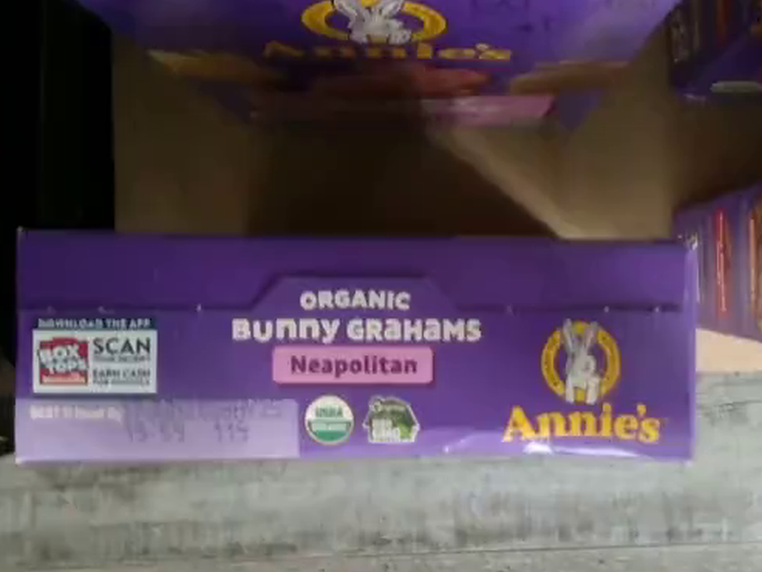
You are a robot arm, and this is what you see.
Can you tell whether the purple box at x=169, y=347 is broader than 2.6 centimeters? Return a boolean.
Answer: true
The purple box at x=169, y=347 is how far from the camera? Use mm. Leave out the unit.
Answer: 187
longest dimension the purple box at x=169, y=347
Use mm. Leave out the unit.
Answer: 135
